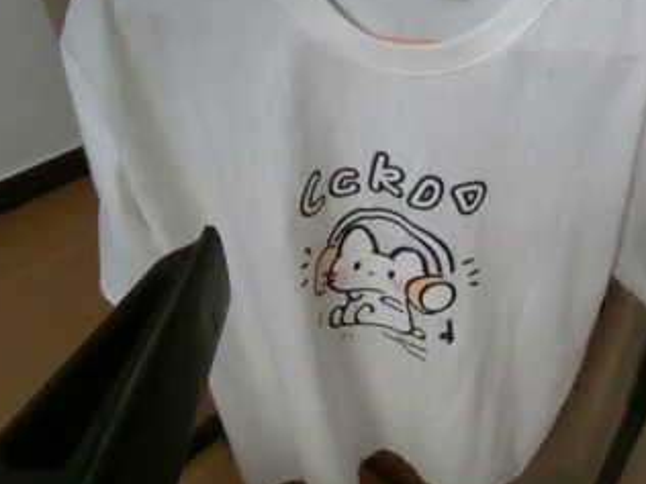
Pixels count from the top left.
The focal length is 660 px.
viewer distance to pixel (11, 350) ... 1.573 m.
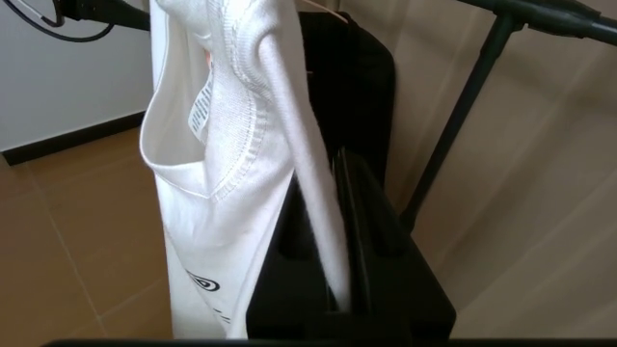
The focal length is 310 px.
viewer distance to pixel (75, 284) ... 1.155 m.
